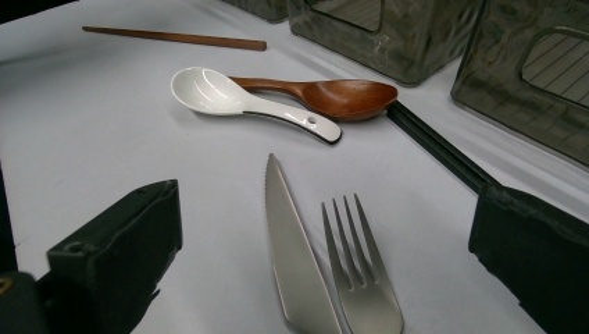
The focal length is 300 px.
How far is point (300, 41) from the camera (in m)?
0.289
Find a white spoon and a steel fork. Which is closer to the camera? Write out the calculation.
White spoon: pixel (204, 91), depth: about 23.0 cm
Steel fork: pixel (364, 288), depth: about 13.3 cm
Depths: 13.3 < 23.0
Answer: steel fork
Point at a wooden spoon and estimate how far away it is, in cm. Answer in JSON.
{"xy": [346, 100], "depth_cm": 20.2}
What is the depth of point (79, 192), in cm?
19.4
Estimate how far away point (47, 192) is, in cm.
19.7
